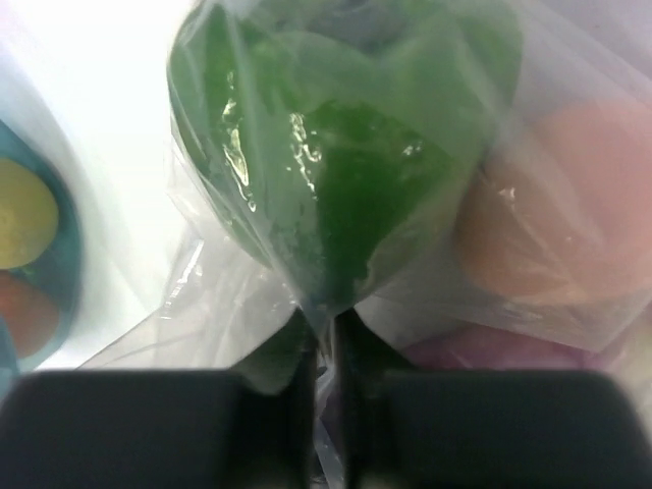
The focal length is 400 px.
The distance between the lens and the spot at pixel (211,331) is 9.1 inches.
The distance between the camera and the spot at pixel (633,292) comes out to 4.7 inches.
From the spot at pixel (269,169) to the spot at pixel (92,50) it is 6.2 inches.
